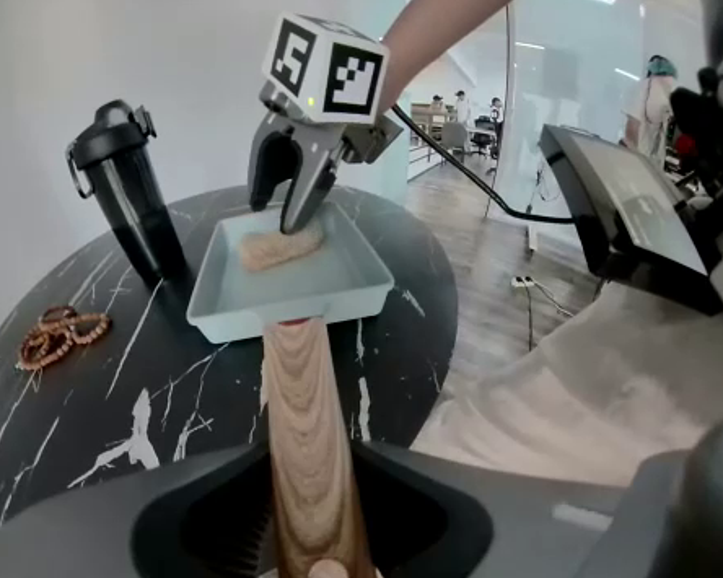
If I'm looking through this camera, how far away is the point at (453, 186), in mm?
Its depth is about 2801 mm.
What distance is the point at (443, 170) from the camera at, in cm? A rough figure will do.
About 344 cm.
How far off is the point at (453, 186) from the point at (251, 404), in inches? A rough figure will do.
Estimated: 125 in.
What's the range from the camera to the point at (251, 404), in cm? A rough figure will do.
The camera is 14 cm from the point at (251, 404).
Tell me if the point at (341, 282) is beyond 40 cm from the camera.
No
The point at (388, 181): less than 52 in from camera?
No
